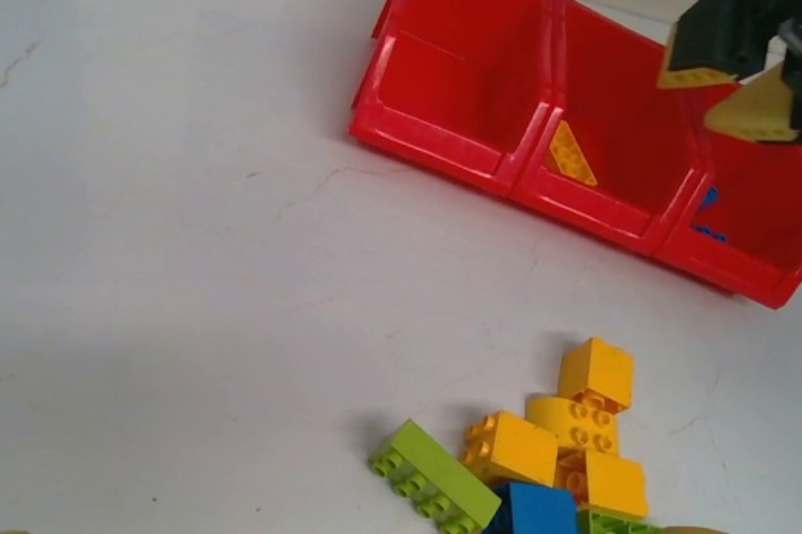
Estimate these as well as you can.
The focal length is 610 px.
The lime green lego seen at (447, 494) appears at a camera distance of 301 millimeters.
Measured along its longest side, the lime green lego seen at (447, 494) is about 63 millimeters.
